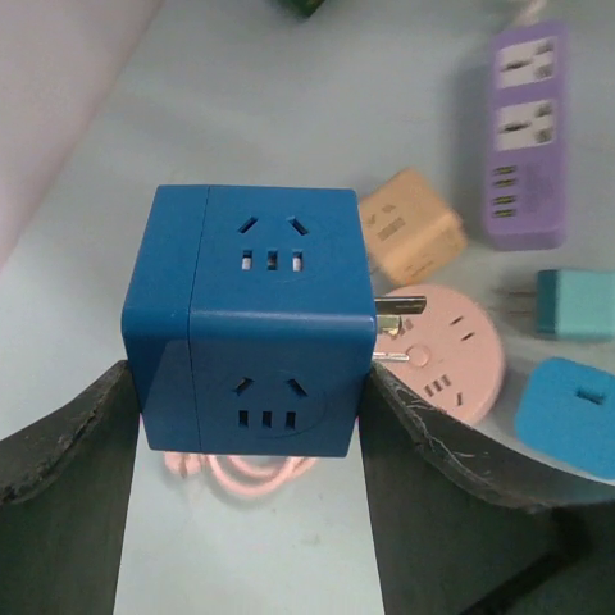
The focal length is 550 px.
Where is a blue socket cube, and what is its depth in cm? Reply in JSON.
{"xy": [253, 308], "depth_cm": 12.6}
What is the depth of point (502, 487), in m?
0.067
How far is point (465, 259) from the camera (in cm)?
39.4
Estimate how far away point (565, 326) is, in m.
0.326
